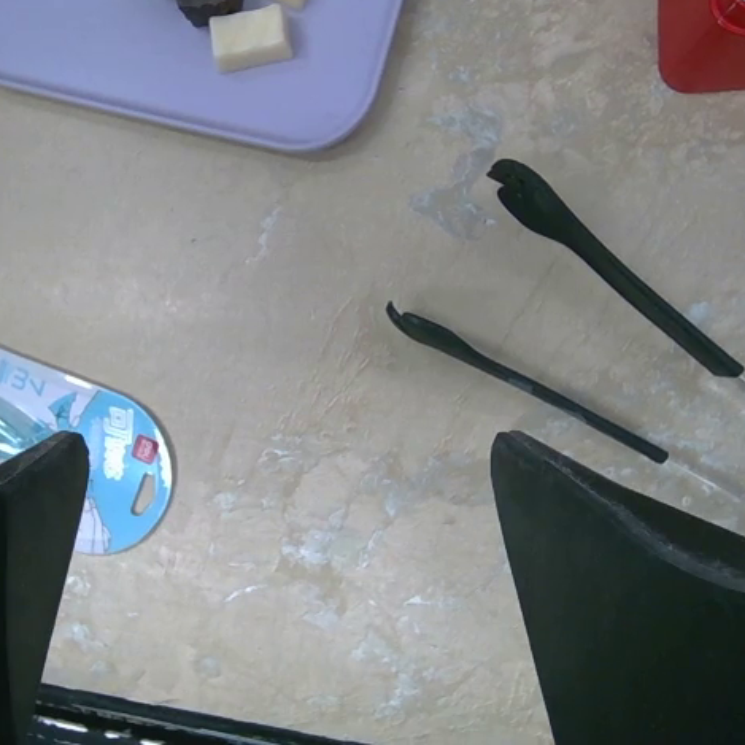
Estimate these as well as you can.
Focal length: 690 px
### After spinning the image a half circle, would the red box at pixel (734, 45) lie right or left of centre?
Left.

### Which vertical line of a 3x3 composition grid lies farther from the red box at pixel (734, 45): left or right?
Left.

